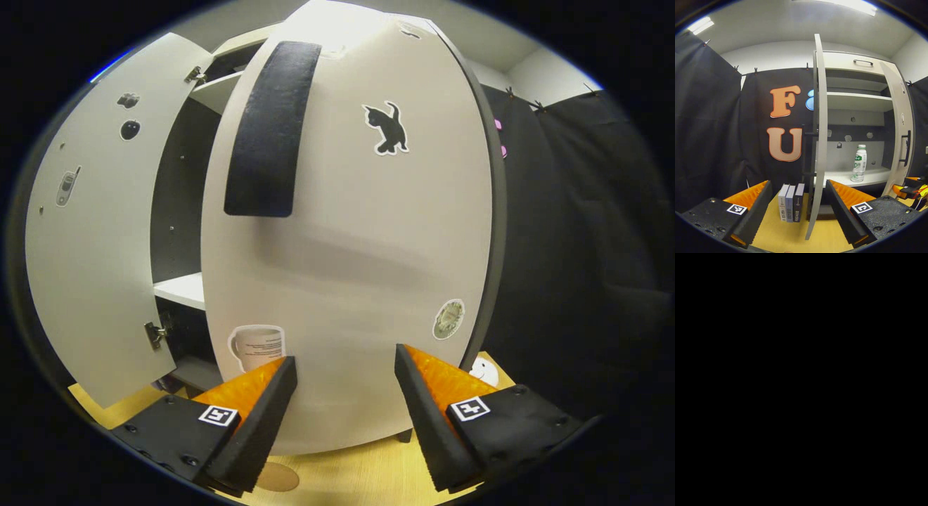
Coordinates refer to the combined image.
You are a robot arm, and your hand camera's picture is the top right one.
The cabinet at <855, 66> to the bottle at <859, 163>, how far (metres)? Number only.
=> 0.536
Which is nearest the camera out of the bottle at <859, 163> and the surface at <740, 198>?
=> surface at <740, 198>
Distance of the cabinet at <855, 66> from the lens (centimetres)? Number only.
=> 45.2
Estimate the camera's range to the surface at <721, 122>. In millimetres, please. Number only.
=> 666
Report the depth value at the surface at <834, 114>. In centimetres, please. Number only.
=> 72.1
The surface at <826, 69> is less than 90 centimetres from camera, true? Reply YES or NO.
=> YES
